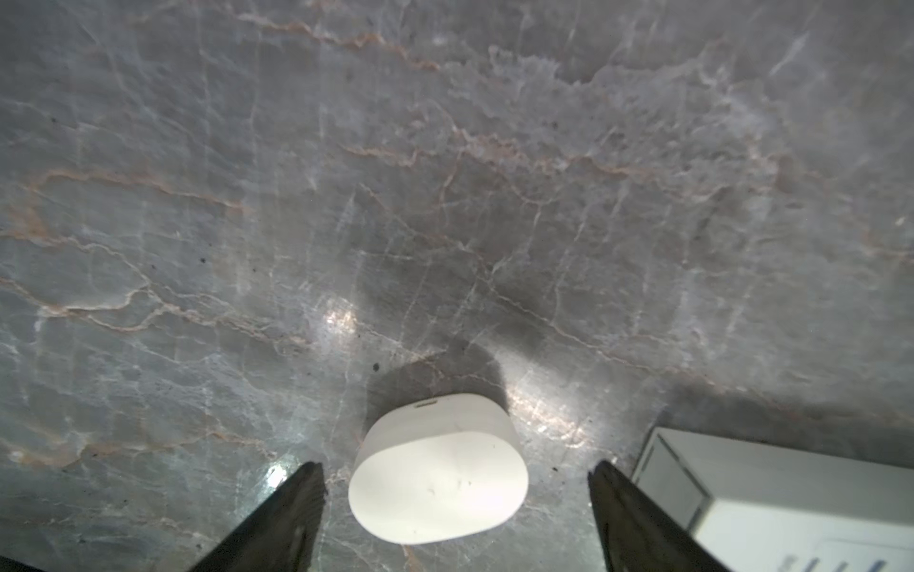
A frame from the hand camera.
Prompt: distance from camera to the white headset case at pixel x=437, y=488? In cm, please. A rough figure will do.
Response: ~10 centimetres.

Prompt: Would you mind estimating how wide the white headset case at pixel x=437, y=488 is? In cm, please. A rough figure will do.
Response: ~6 centimetres.

